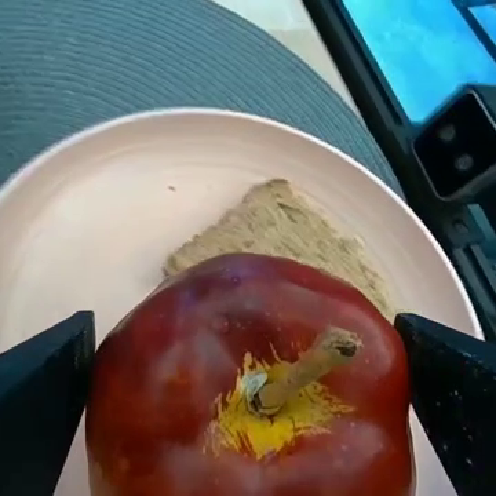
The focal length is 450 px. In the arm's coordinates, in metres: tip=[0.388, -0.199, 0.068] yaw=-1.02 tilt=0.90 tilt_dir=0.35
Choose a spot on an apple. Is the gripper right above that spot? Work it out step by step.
Apple: at (247, 372)
Spot straight below the gripper: (243, 330)
Gap right in the image ≈ -0.008 m
Gap up in the image ≈ -0.016 m
Image right, in the arm's axes = (cos(yaw), sin(yaw)) = (cos(-1.02), sin(-1.02)) = (0.523, -0.852)
Image up, in the arm's axes = (-sin(yaw), cos(yaw)) = (0.852, 0.523)
Move = gap right * image right + gap up * image up = -0.008 * (0.523, -0.852) + (-0.016) * (0.852, 0.523) = (-0.018, -0.002) m
New position = tip + move = (0.388, -0.199) + (-0.018, -0.002) = (0.370, -0.201) m
Distance to move = sqrt((-0.018)^2 + (-0.002)^2) = 0.018 m
Lined up (within 0.02 m)? 0.018 < 0.02, so yes
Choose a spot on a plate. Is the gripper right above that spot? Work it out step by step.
Plate: at (76, 222)
Spot straight below the gripper: (243, 330)
Gap right in the image ≈ -0.049 m
Gap up in the image ≈ 0.062 m
Image right, in the arm's axes = (cos(yaw), sin(yaw)) = (cos(-1.02), sin(-1.02)) = (0.523, -0.852)
Image up, in the arm's axes = (-sin(yaw), cos(yaw)) = (0.852, 0.523)
Move = gap right * image right + gap up * image up = -0.049 * (0.523, -0.852) + 0.062 * (0.852, 0.523) = (0.027, 0.074) m
New position = tip + move = (0.388, -0.199) + (0.027, 0.074) = (0.415, -0.125) m
Distance to move = sqrt(0.027^2 + 0.074^2) = 0.079 m
Lined up (within 0.02 m)? 0.079 >= 0.02, so no
